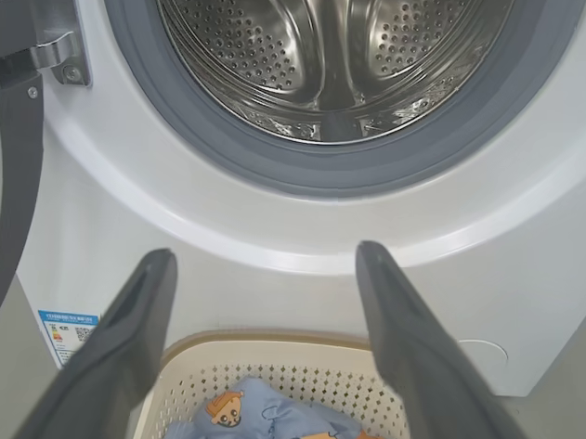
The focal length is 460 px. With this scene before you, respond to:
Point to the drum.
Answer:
(334,9)

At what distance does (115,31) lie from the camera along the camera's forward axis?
11.97 inches

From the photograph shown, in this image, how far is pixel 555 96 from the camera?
0.344 m

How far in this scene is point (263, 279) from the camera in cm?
43.9

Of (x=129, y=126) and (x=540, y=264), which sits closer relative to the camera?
(x=129, y=126)

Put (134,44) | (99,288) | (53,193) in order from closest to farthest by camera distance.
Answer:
(134,44) → (53,193) → (99,288)

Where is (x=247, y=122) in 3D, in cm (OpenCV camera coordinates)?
(-3.9, -8.0, 38.0)

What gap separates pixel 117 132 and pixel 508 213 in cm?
33.1

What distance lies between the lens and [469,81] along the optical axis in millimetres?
355

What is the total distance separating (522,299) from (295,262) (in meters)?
0.222

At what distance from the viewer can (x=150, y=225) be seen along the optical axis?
394mm

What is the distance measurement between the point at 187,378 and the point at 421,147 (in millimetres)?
311

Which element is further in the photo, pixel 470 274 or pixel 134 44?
pixel 470 274

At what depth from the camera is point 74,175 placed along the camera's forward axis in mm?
362

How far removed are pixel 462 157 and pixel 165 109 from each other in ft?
0.786

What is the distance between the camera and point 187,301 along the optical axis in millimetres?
456

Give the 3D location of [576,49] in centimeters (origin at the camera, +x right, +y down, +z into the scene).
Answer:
(20.1, -12.0, 32.1)

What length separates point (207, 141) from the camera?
0.365 metres
